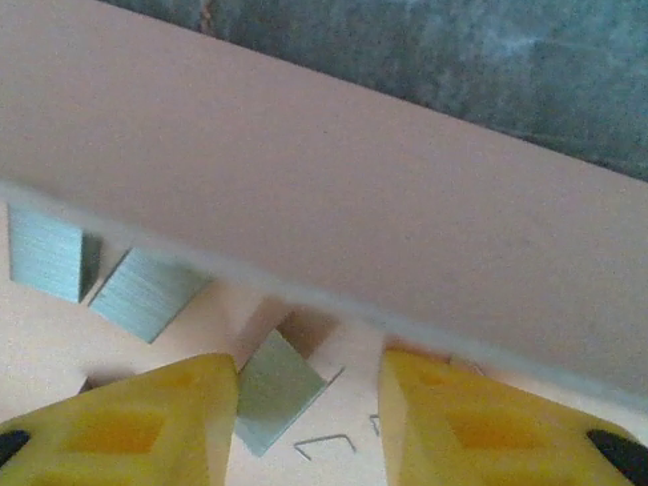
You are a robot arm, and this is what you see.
Q: How far am I from the staple strip at x=272, y=390, measured at the fingertips in inches?
A: 0.3
